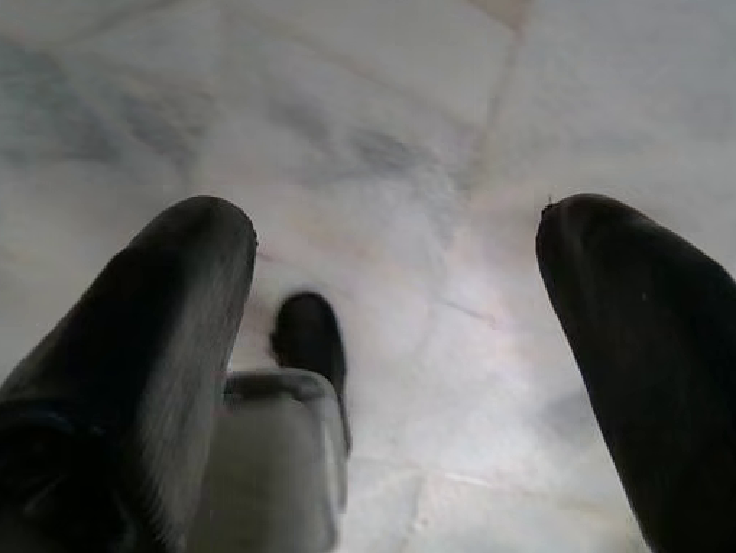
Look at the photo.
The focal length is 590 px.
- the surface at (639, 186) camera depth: 63.6 cm
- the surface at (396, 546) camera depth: 65.8 cm
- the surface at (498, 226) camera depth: 63.5 cm
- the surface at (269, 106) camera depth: 61.3 cm
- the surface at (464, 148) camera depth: 62.7 cm
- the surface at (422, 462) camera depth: 65.1 cm
